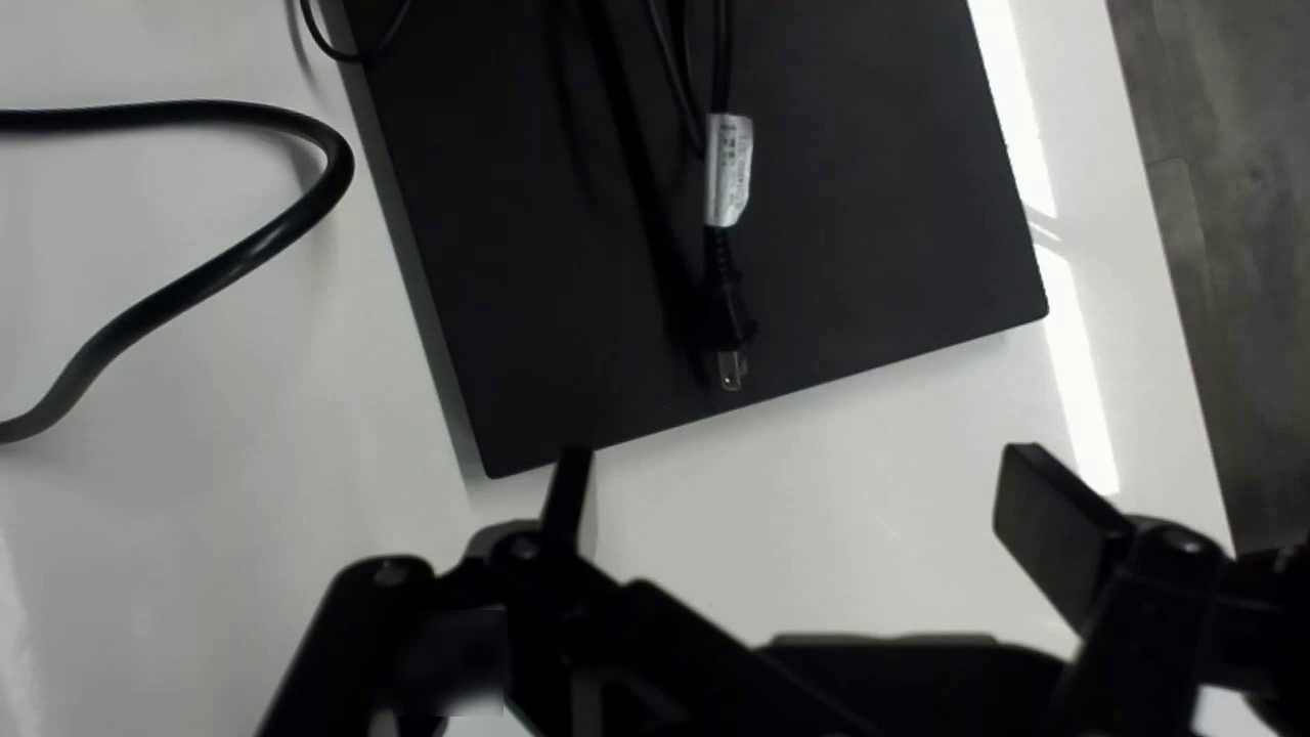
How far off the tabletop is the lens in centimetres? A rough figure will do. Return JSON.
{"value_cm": 30}

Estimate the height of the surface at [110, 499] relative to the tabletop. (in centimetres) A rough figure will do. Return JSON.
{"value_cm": 0}

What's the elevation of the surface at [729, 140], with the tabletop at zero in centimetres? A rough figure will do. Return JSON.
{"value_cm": 6}

